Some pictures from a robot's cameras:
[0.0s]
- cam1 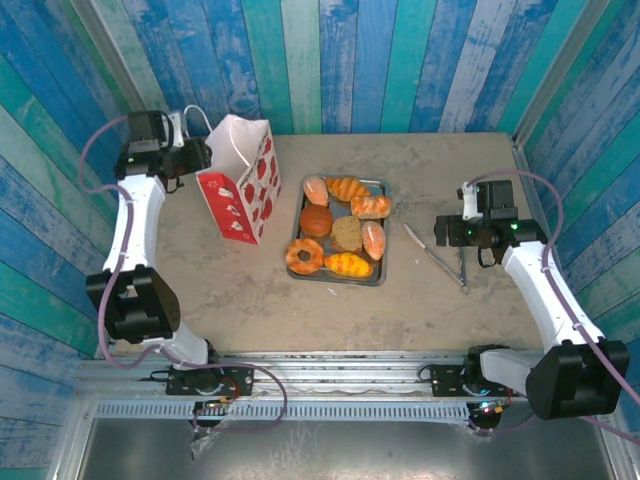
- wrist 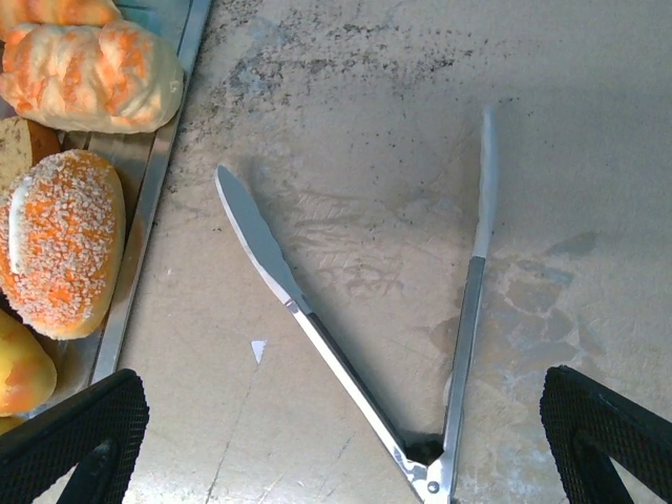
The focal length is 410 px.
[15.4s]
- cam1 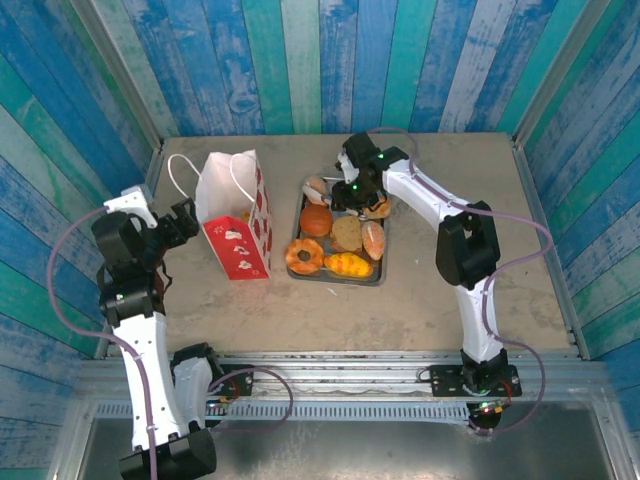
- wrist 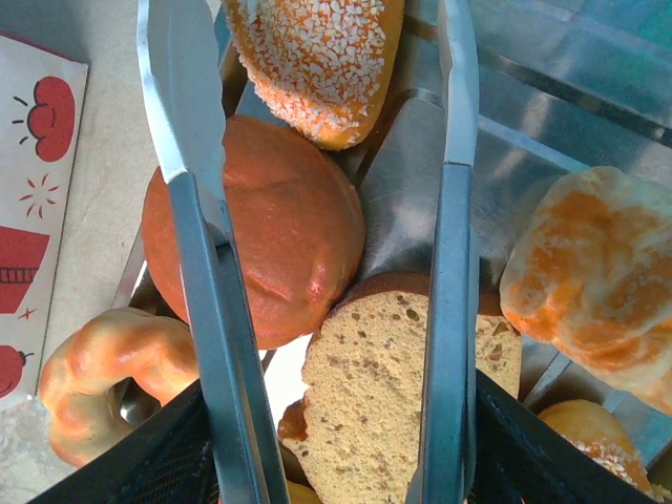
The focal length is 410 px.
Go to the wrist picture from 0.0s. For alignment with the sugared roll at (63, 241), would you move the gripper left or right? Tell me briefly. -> Left, no doubt.
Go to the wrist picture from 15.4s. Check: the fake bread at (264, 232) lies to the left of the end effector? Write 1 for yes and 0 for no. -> 1
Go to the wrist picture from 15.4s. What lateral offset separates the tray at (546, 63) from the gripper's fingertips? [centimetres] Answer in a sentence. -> It's 7.4 centimeters to the right.
